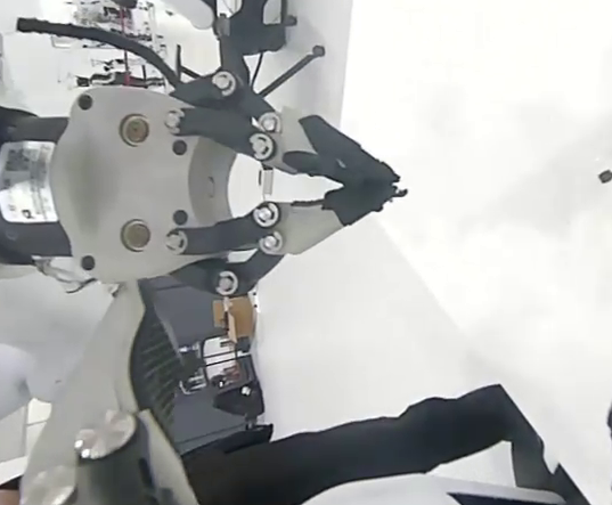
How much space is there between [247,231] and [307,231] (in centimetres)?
2.2

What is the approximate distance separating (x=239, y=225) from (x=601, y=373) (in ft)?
0.684

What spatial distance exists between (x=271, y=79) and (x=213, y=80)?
117.21 inches

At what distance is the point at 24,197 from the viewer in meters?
0.204

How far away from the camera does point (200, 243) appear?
198mm

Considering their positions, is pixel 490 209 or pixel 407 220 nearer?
pixel 490 209

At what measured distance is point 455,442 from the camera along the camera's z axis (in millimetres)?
975

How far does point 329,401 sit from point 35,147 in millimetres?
3189

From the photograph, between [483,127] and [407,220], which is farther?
[407,220]

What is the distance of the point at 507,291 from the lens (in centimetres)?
32.5

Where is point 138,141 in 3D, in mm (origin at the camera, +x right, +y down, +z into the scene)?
(-60, -42, 204)

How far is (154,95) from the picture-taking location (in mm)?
204

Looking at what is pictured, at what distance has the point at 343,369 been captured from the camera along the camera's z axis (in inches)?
115.34

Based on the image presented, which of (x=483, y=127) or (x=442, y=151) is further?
(x=442, y=151)

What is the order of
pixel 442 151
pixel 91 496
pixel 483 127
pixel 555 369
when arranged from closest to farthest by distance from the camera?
1. pixel 91 496
2. pixel 555 369
3. pixel 483 127
4. pixel 442 151

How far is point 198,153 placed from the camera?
0.203 metres

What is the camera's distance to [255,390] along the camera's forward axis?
5.249m

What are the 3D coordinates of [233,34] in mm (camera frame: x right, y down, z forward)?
(-336, -1101, 2648)

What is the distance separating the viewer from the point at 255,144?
7.38 inches

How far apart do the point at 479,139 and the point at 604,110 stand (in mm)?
107

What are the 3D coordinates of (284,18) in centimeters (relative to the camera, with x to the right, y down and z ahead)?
(-8.7, -125.4, 275.8)

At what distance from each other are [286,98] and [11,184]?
297.5 centimetres

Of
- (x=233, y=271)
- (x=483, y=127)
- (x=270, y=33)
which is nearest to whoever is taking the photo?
(x=233, y=271)
